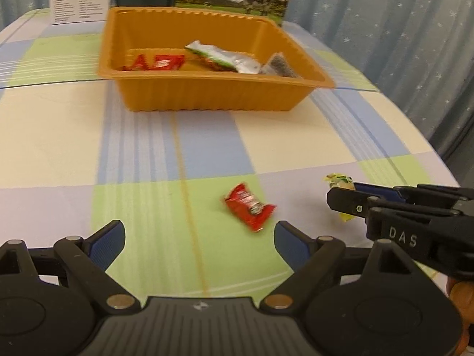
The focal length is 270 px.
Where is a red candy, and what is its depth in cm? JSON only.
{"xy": [242, 203], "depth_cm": 20.9}
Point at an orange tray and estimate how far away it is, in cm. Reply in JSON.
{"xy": [133, 31], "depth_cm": 37.6}
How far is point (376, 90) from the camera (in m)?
0.469
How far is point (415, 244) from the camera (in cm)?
10.7
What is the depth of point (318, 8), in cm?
71.7
